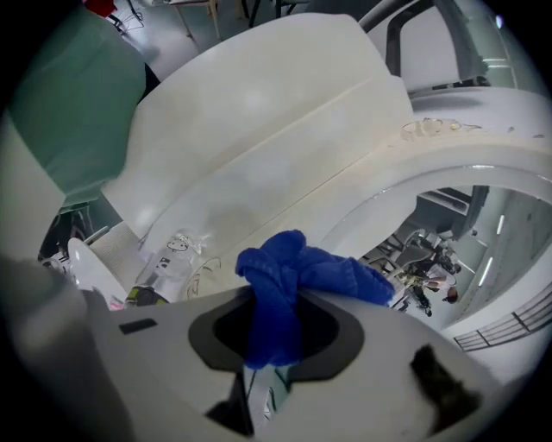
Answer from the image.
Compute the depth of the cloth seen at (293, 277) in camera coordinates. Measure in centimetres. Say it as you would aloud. ten centimetres
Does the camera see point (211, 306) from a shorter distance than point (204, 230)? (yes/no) yes
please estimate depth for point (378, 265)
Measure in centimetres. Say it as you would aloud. one hundred thirty-three centimetres
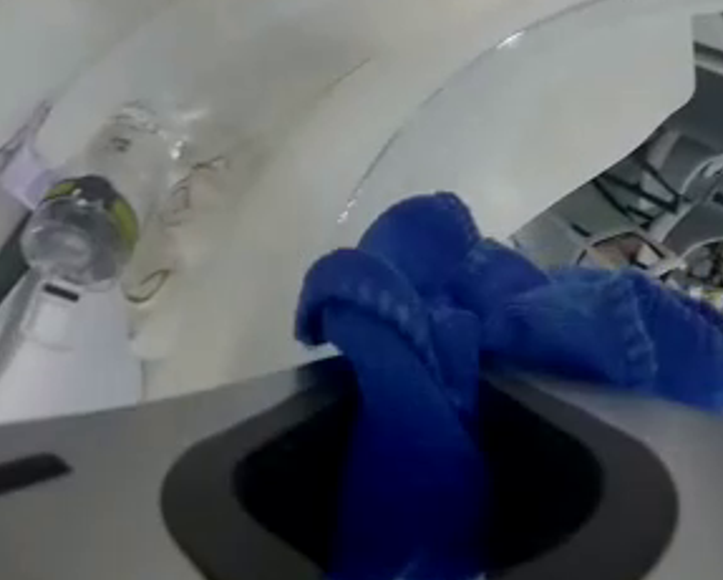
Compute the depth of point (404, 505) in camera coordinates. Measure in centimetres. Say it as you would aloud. ten centimetres
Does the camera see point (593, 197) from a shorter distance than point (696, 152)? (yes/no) no
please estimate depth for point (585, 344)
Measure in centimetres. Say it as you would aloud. nine centimetres
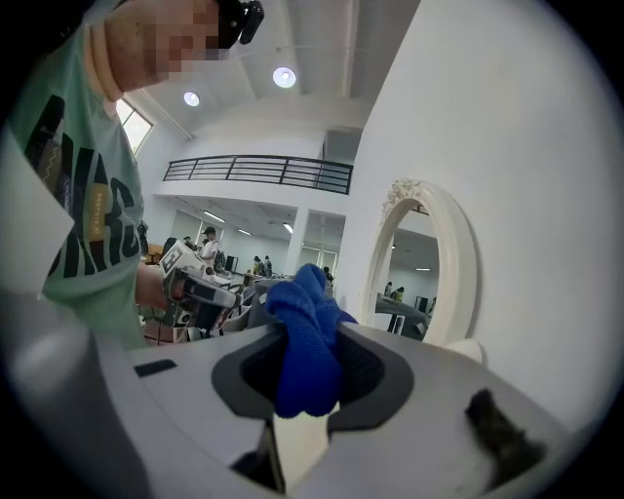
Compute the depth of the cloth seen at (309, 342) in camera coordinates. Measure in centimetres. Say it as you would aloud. eight centimetres
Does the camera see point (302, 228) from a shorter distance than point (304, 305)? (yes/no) no
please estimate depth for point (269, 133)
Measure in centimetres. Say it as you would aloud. three hundred forty-nine centimetres
